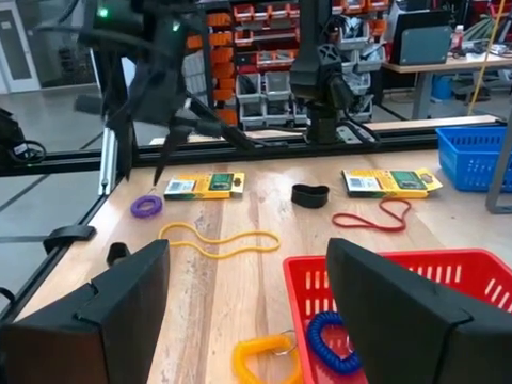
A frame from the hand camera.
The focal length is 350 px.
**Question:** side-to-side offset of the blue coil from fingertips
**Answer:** Right: 79 millimeters.

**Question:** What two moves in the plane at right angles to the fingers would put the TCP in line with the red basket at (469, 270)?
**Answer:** Right: 183 millimeters, down: 90 millimeters.

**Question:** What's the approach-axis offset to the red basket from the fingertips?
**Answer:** 126 millimeters.

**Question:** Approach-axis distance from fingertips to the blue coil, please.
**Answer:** 81 millimeters.

